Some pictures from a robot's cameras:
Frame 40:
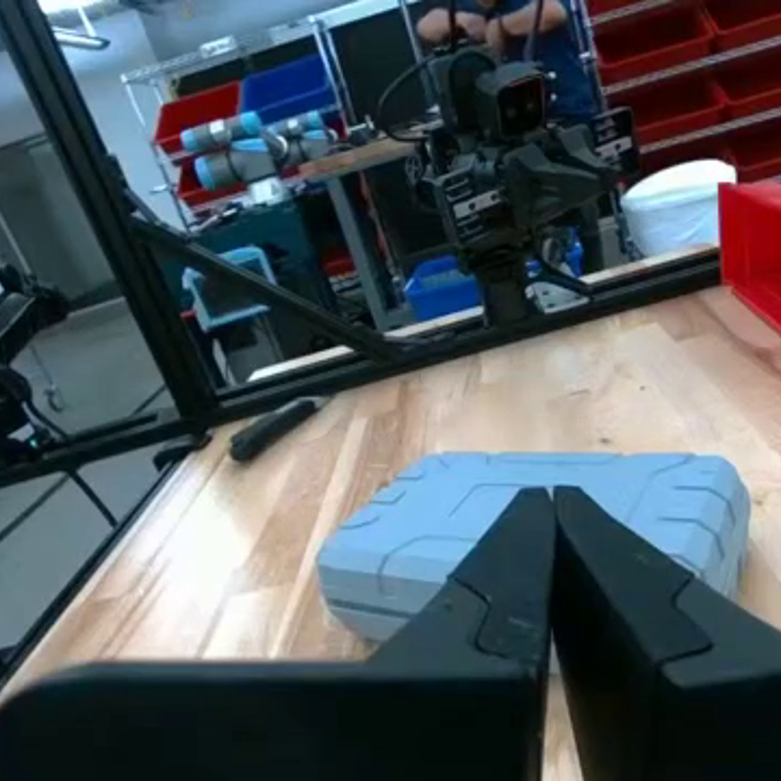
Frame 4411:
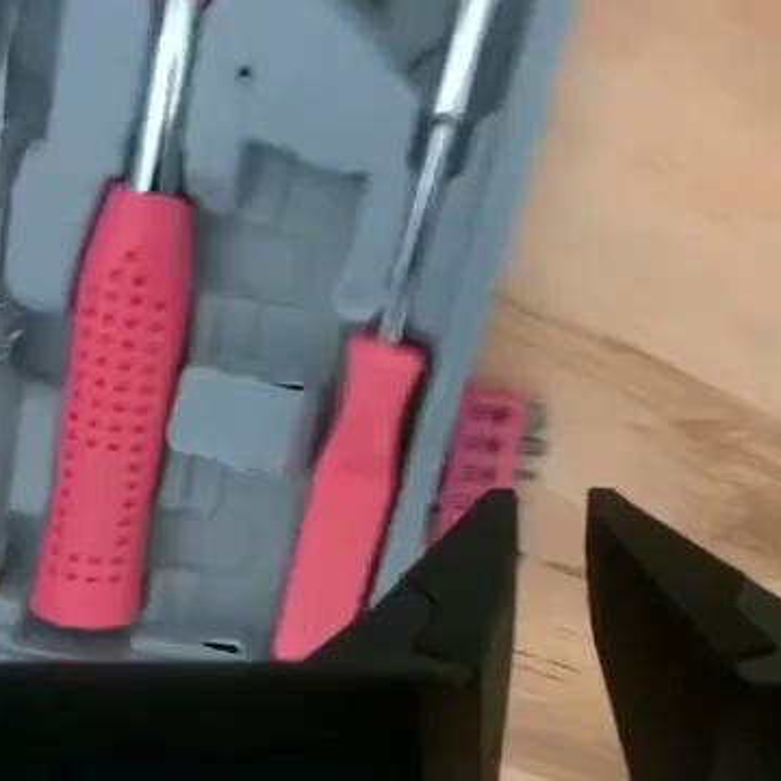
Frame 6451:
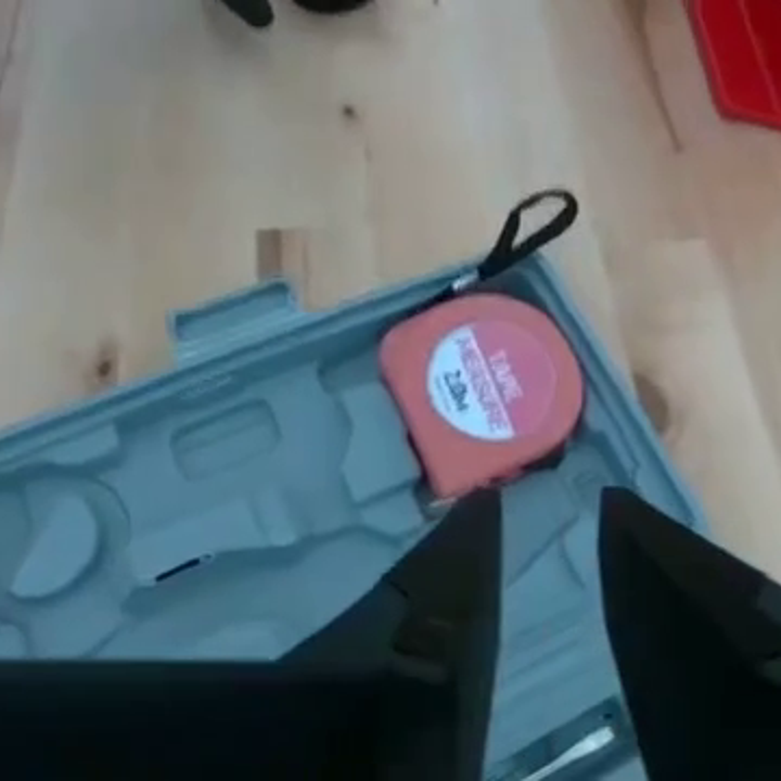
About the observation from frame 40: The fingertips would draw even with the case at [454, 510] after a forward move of 23.1 cm.
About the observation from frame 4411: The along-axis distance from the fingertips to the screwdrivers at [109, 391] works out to 4.8 cm.
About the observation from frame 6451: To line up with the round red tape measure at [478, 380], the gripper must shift left.
